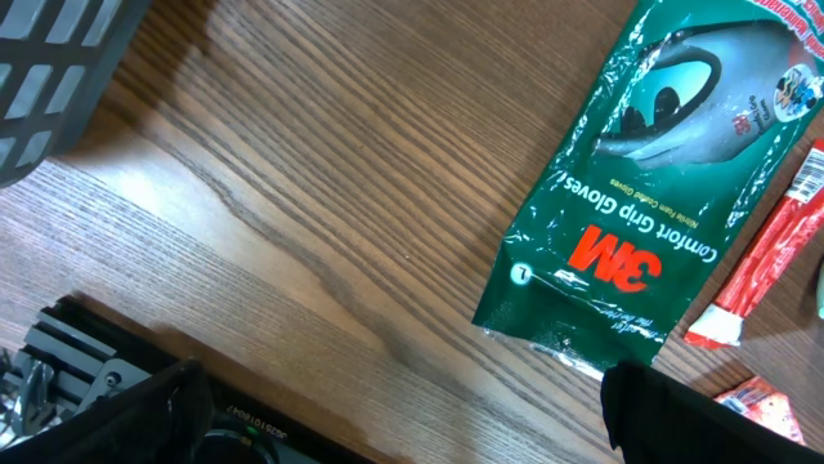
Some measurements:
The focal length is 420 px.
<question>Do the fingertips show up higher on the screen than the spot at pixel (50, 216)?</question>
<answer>no</answer>
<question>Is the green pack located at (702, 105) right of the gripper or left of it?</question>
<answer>right</answer>
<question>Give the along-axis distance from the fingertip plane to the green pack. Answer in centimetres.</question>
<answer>roughly 17.4 cm</answer>
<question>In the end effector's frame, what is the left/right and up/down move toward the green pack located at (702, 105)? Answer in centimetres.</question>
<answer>right by 16.6 cm / up by 3.4 cm</answer>
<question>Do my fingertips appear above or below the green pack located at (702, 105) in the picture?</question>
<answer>below</answer>
